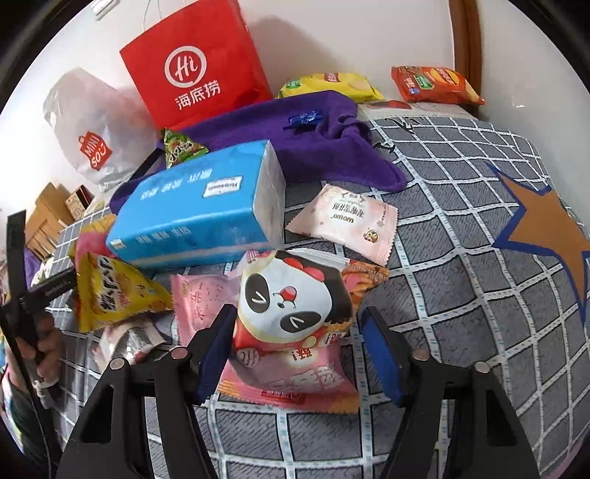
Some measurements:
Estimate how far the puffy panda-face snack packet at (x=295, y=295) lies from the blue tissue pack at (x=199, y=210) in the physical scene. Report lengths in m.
~0.085 m
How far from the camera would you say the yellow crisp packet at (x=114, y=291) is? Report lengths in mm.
~121 mm
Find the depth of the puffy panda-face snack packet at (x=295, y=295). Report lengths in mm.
~90 mm
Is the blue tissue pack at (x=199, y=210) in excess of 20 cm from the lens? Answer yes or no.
No
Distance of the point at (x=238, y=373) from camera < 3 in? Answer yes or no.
No
